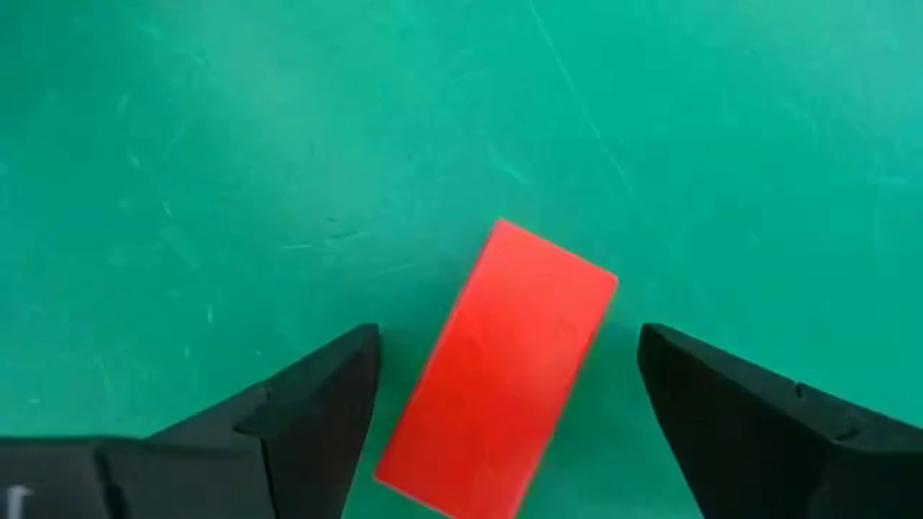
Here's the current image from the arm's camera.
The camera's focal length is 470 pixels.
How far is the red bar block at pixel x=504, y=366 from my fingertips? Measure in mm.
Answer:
approximately 17 mm
